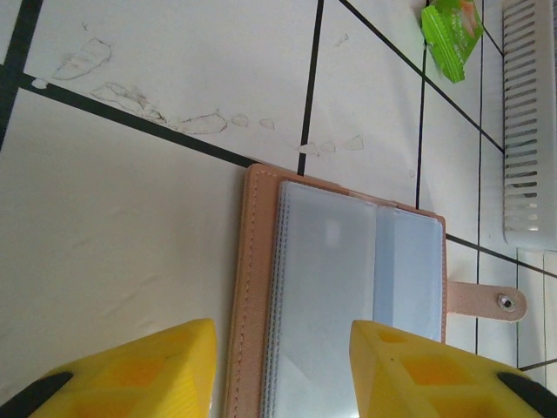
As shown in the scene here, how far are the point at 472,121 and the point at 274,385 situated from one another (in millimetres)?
260

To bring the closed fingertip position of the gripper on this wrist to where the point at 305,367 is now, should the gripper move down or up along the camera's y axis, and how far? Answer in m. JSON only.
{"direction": "down", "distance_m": 0.026}

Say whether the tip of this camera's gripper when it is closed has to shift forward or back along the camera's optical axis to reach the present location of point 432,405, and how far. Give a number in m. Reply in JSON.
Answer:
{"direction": "back", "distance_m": 0.038}

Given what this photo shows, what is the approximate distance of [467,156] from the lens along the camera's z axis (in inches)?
10.49

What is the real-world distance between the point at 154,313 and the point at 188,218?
31 millimetres

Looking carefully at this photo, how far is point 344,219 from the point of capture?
0.485 ft

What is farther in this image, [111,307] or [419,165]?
[419,165]

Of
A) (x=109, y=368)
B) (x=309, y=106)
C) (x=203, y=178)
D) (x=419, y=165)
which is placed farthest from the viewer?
(x=419, y=165)

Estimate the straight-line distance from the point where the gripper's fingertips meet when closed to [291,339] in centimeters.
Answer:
3.6

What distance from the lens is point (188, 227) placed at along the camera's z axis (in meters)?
0.112

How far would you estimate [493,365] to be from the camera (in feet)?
0.218

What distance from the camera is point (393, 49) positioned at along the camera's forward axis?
0.203 meters

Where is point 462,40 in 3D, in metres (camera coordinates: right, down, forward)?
(0.126, -0.116, 0.232)

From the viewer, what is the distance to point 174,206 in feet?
0.359

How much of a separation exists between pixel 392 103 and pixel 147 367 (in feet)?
0.605

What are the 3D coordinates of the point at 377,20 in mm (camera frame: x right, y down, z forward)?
(57, -108, 193)

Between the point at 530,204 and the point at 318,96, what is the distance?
246 mm

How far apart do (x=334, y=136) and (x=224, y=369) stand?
110mm

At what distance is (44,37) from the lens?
0.089 metres

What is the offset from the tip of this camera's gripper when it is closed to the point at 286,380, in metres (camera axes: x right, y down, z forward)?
(0.002, 0.028, 0.033)

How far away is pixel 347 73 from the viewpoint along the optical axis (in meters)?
0.172

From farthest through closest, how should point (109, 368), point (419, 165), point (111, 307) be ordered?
point (419, 165), point (111, 307), point (109, 368)

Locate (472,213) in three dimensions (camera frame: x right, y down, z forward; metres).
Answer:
(0.151, 0.002, 0.265)

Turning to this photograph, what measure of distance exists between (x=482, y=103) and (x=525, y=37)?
9.7 centimetres

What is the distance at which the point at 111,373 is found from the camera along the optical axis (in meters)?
0.067

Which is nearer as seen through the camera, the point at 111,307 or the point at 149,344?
the point at 149,344

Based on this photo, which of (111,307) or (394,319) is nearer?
(111,307)
